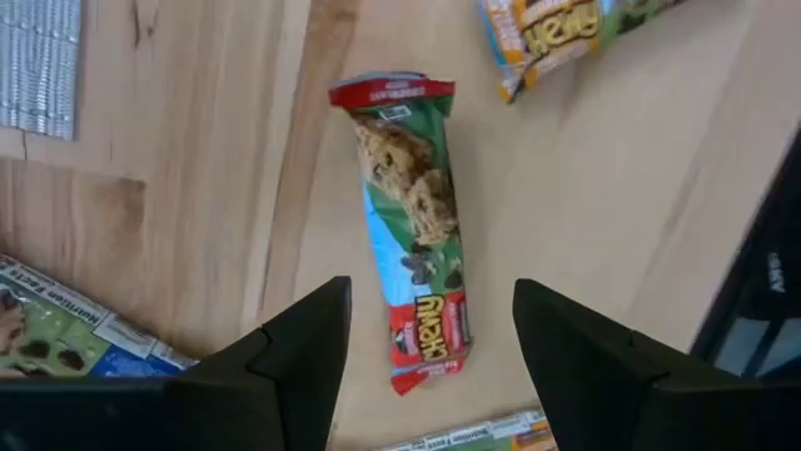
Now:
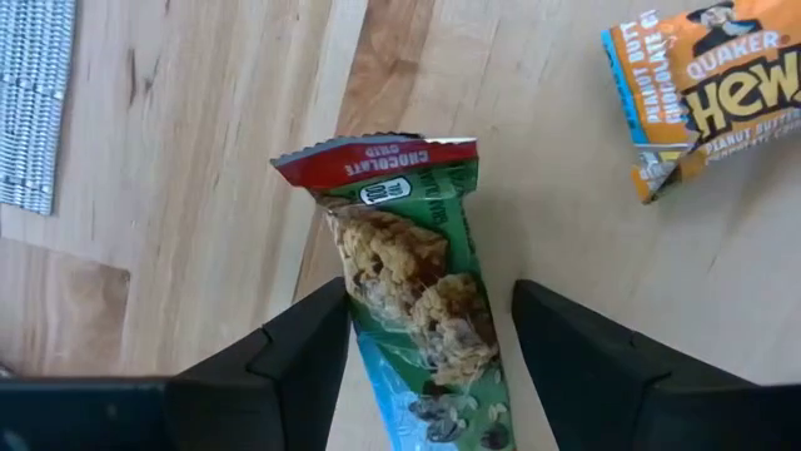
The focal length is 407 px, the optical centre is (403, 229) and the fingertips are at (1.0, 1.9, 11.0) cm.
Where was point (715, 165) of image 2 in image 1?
[544, 77]
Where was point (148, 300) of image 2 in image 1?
[162, 205]
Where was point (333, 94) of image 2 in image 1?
[297, 36]
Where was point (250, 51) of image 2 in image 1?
[232, 5]
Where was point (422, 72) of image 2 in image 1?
[359, 18]
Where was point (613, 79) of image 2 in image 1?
[483, 24]
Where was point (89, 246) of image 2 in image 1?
[108, 164]
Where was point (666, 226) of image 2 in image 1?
[523, 121]
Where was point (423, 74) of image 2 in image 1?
[360, 20]
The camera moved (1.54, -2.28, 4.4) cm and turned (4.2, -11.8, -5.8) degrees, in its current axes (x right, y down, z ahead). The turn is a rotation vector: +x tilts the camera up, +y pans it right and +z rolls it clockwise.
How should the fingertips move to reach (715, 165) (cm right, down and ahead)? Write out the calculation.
Match in image 1: (544, 77)
Lens distortion: small
Corrected for the turn = (544, 77) rotated by (-4.2, 11.8, 5.8) degrees = (657, 117)
Parallax in x = 657 - 715 = -58 px
Pixels from centre = 657 - 403 = 254 px
Depth = (focal length * move right - pixels from centre * move ahead) / parallax = (407 * 1.54 - 254 * 4.4) / (-58) = (626.78 - 1117.6) / (-58) = -490.82 / (-58) = 8.5 cm
Right of the camera = (x - centre x) * depth / focal length = (715 - 403) * 8.5 / 407 = 6.5 cm
Down from the camera = (y - centre y) * depth / focal length = (165 - 229) * 8.5 / 407 = -1.3 cm
Offset = (right, down, depth) - fingertips = (6.5, -1.3, 8.5) - (1.0, 1.9, 11.0) = (5.5, -3.2, -2.5) cm
Would the fingertips close on that exact spot? no
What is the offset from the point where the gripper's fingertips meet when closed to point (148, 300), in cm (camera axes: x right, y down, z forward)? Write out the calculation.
Match in image 1: (162, 205)
Lens distortion: small
Corrected for the turn = (162, 205) rotated by (-4.2, 11.8, 5.8) degrees = (266, 218)
Parallax in x = 266 - 148 = 118 px
Pixels from centre = 266 - 403 = -137 px
Depth = (focal length * move right - pixels from centre * move ahead) / parallax = (407 * 1.54 - (-137) * 4.4) / 118 = (626.78 - (-602.8)) / 118 = 1229.58 / 118 = 10.4 cm
Right of the camera = (x - centre x) * depth / focal length = (148 - 403) * 10.4 / 407 = -6.5 cm
Down from the camera = (y - centre y) * depth / focal length = (300 - 229) * 10.4 / 407 = 1.8 cm
Offset = (right, down, depth) - fingertips = (-6.5, 1.8, 10.4) - (1.0, 1.9, 11.0) = (-7.5, -0.1, -0.6) cm
Would the fingertips close on that exact spot? no
